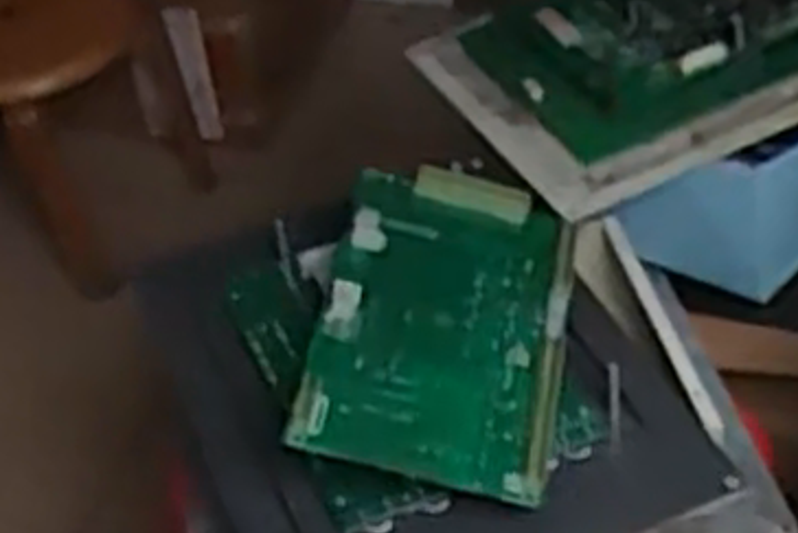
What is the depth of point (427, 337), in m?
0.755
